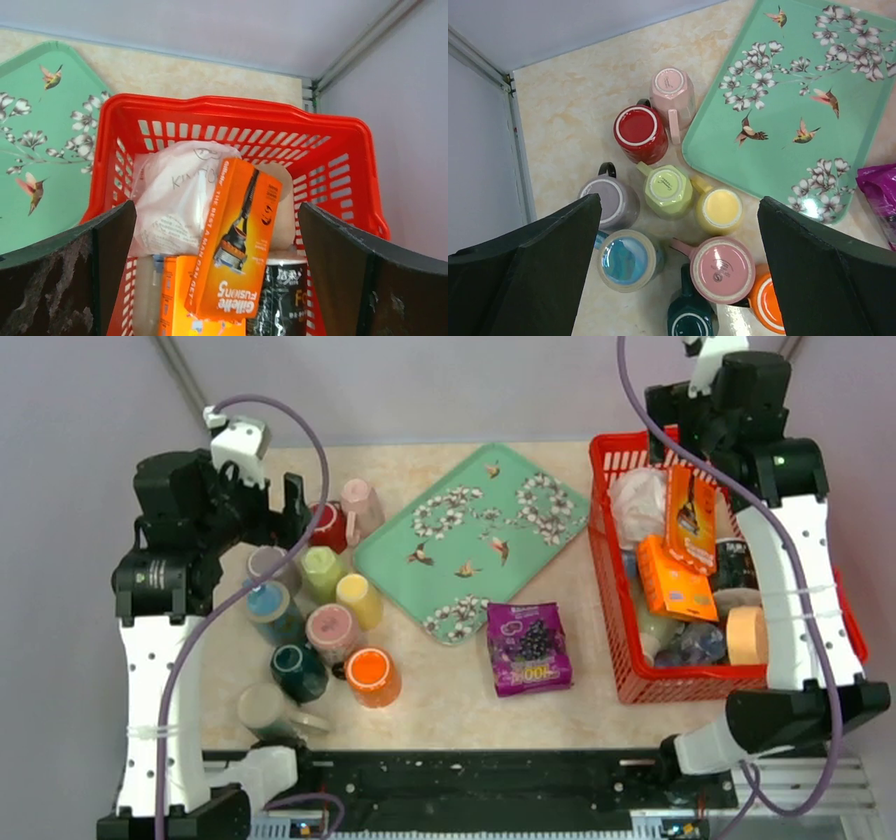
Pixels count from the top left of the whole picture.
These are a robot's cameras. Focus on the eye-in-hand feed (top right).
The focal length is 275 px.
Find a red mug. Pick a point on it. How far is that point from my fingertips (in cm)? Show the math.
Where the fingertips would meet: pixel (677, 203), depth ≈ 14.9 cm
Red mug: pixel (640, 133), depth ≈ 45.0 cm
Forward = object depth - fingertip depth = 45.0 - 14.9 = 30.1 cm
Right of the fingertips ≈ -5.8 cm
Down from the fingertips ≈ -7.7 cm
Distance = sqrt(forward^2 + right^2 + down^2) = sqrt(30.1^2 + (-5.8)^2 + (-7.7)^2) = 31.6 cm
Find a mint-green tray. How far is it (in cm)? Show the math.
Position in the image: (784, 161)
Edges: (722, 67), (876, 129)
Size in pixels = sqrt((876 - 722)^2 + (129 - 67)^2) = 166 px
Physical size ≈ 31.3 cm
Depth = focal length * physical size / size in pixels = 275 * 31.3 / 166 = 51.9 cm
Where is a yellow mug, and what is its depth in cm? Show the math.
Position in the image: (719, 210)
Edges: (695, 207), (740, 200)
Size in pixels = sqrt((740 - 695)^2 + (207 - 200)^2) = 46 px
Physical size ≈ 6.6 cm
Depth = focal length * physical size / size in pixels = 275 * 6.6 / 46 = 39.5 cm
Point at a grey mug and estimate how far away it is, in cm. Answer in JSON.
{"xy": [610, 202], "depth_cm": 42.4}
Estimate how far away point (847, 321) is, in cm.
7.0
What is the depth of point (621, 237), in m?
0.38
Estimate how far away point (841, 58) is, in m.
0.54
